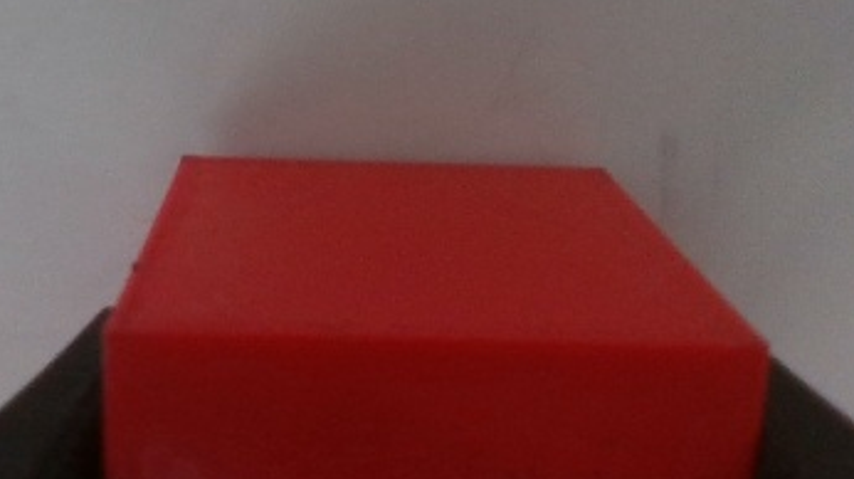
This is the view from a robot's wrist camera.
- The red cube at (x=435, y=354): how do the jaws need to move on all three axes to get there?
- right: 0.1in, up: 1.0in, back: 1.1in
